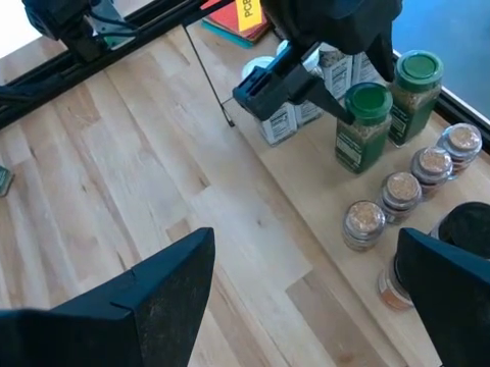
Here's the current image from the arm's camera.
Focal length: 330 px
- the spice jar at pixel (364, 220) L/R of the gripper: right
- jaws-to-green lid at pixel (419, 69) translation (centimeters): right by 12.6, then up by 4.8, then forward by 23.9
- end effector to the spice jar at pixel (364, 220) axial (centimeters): 18.4
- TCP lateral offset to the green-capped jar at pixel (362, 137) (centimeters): right by 7.4
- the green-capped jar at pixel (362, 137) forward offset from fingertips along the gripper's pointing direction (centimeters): 22.7
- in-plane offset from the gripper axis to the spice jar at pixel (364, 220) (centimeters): right by 7.2, then down by 8.5
